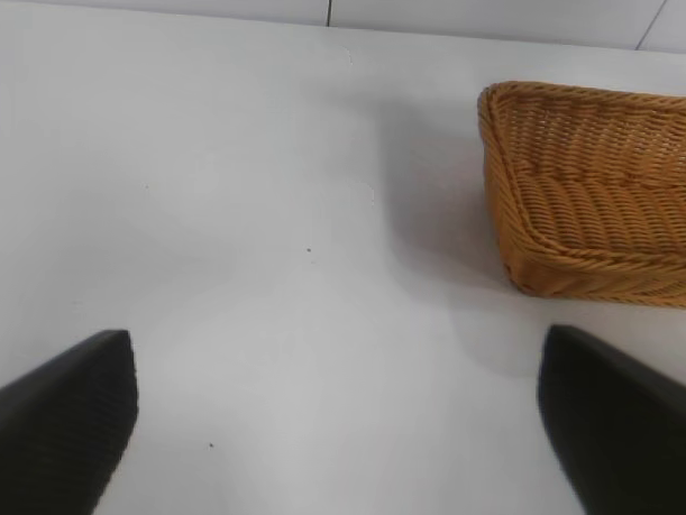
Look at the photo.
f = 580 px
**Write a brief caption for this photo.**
Woven basket on a white surface

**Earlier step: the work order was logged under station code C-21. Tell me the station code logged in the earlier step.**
The station code logged was C-21.

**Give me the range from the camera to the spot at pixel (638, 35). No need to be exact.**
28 in

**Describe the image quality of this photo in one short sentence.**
The photo is evenly lit and mostly clear, though the dark shapes at the lower corners are blurry.

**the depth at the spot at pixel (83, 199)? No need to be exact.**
19 in

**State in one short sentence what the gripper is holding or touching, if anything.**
The gripper doesn't appear to be holding or touching anything.

